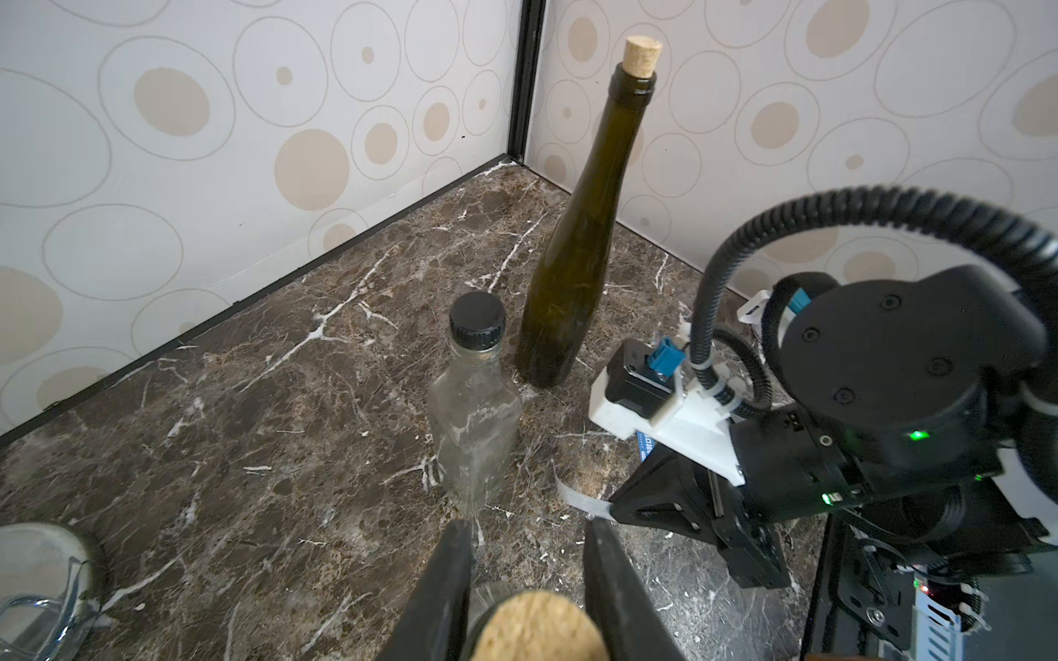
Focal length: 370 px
How wide must the gripper open to fit around the black cap? (in inches)
Roughly 1.1 inches.
Depth reading at the black cap? (in inches)
Roughly 7.2 inches.
Let me know the depth of the cork at [641, 47]. (in inches)
Roughly 8.7 inches.
Estimate the camera's range to the bottle at [571, 267]. (in inches)
Roughly 13.0 inches.
